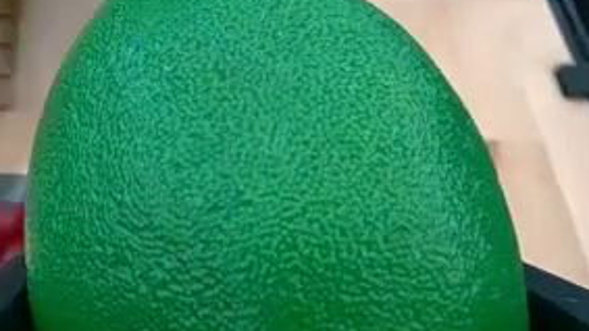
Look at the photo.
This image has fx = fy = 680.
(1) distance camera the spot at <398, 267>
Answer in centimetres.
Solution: 7.3 cm.
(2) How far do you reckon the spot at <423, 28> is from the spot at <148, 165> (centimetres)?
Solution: 43.4 cm.
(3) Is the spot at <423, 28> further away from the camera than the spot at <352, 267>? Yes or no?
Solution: Yes.
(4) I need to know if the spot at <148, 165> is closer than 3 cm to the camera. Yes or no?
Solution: No.
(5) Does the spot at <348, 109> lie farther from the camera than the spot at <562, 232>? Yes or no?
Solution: No.
